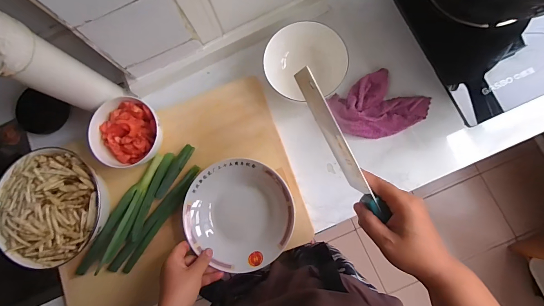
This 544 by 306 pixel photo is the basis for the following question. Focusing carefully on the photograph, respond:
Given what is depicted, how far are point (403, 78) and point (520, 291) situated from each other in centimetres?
150.0

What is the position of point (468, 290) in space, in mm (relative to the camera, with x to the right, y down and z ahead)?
(208, 145, 311)

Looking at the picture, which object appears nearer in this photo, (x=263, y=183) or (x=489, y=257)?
(x=263, y=183)

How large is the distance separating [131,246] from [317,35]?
0.534 meters

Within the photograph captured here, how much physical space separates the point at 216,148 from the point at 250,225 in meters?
0.164

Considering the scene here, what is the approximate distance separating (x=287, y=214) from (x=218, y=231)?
129mm

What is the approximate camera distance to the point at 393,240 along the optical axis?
1.081ft

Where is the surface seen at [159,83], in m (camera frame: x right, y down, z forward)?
(-0.237, -0.146, 0.620)

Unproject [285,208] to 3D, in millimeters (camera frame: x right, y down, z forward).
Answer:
(23, 97, 518)

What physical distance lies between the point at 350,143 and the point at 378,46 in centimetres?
23.8

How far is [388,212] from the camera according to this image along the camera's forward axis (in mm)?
354

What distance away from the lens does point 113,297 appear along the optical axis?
1.883 ft

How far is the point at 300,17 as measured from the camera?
0.641 metres

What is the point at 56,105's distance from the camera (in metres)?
0.625

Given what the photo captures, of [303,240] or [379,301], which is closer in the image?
[379,301]

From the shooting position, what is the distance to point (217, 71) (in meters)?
0.637

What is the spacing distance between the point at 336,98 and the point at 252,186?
24.3 cm

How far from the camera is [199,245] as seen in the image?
51.8 centimetres

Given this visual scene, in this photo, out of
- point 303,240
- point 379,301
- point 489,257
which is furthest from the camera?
point 489,257

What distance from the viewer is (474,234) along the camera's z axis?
4.968ft

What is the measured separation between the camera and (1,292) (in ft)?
2.485

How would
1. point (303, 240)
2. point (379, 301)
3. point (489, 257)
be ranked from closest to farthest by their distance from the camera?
point (379, 301) < point (303, 240) < point (489, 257)

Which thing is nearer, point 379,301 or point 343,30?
point 379,301
